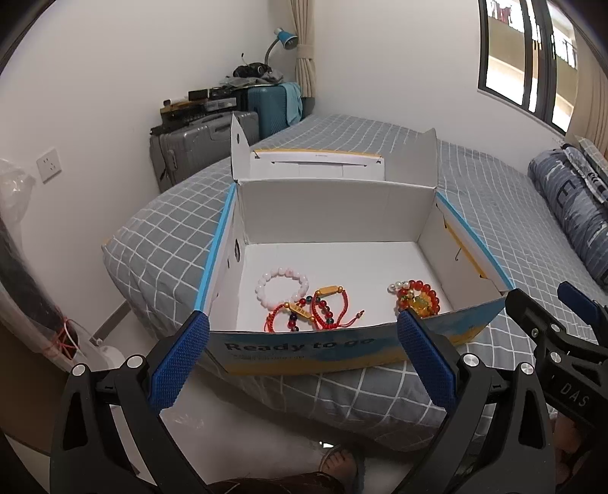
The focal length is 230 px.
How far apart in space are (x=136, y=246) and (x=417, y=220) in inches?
21.35

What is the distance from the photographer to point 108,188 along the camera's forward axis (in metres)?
0.632

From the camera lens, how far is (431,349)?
0.243ft

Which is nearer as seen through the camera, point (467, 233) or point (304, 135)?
point (467, 233)

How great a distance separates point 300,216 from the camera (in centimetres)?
36.7

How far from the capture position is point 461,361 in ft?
0.202

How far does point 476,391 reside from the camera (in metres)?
0.047

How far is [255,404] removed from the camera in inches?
26.05

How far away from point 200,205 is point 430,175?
0.478m

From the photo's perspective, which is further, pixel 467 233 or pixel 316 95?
pixel 316 95

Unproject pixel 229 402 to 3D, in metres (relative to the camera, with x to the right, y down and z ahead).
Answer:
(-0.254, 0.531, 0.655)

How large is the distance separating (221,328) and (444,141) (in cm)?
138.8

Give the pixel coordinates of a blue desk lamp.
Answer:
(285, 38)

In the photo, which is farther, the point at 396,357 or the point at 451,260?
the point at 451,260

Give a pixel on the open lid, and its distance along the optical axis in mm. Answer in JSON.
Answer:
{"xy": [323, 163], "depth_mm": 548}

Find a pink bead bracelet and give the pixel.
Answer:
[281,287]

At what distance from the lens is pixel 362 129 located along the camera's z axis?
1.068 meters

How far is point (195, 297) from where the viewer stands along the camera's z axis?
31.4cm

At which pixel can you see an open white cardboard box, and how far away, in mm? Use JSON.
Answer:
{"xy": [334, 213], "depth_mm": 369}

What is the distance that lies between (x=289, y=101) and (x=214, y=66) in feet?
1.470

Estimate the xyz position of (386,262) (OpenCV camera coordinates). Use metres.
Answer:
(0.142, 0.022, 0.378)
